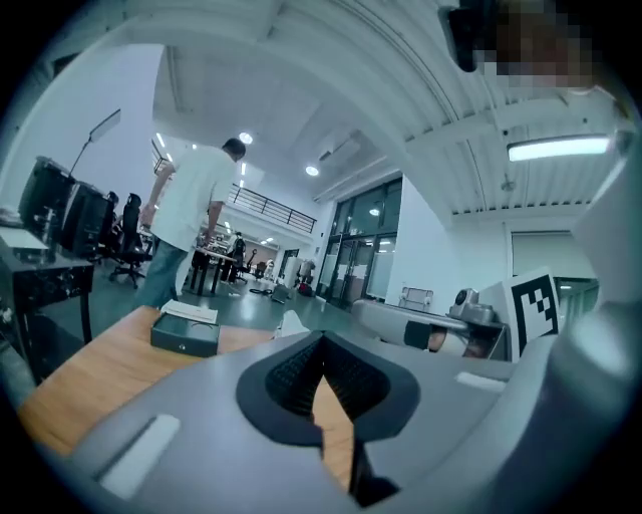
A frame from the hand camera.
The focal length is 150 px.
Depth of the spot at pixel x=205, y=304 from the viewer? approx. 74.2 inches
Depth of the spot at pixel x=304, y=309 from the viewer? approx. 140.6 inches
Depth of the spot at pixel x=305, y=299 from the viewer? approx. 186.8 inches
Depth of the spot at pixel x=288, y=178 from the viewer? approx. 253.0 inches
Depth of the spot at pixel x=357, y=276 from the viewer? approx. 181.2 inches
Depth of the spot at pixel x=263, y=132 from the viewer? approx. 168.4 inches
